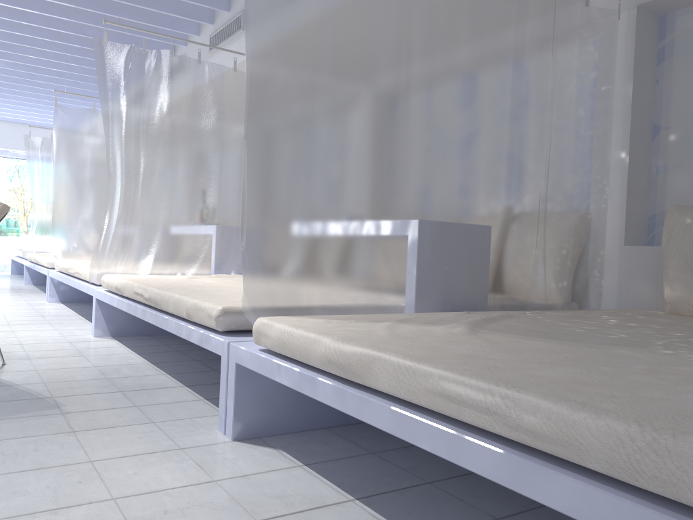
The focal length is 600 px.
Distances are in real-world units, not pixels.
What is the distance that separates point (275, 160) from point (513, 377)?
1.21 m

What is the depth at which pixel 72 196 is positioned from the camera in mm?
5707

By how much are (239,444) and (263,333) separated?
38 cm

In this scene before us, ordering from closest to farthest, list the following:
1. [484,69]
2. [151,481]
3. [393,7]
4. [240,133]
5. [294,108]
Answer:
[151,481] → [294,108] → [393,7] → [484,69] → [240,133]

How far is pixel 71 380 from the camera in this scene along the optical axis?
257 cm

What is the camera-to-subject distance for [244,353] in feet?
5.95

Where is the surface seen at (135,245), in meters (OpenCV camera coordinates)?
(-1.38, -0.09, 3.91)

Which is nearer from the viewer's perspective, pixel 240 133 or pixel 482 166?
pixel 482 166

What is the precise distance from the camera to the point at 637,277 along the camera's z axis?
2.91 m

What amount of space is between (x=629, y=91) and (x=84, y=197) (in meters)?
4.82

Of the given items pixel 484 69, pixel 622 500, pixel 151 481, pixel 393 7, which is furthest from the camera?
pixel 484 69

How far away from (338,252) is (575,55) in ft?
5.23

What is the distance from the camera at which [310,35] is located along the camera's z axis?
6.69 feet

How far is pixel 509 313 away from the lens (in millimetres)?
2189

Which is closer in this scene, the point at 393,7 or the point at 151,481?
the point at 151,481

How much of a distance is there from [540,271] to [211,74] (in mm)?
2637

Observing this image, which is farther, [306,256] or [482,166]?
[482,166]

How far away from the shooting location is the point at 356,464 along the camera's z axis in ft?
5.65

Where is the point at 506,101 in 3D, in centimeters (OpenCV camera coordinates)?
(68, -68, 257)

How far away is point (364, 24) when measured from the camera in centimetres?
218

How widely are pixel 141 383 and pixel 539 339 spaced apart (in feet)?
5.71

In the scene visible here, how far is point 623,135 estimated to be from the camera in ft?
9.81

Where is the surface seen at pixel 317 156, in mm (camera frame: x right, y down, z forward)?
(-99, -359, 2076)
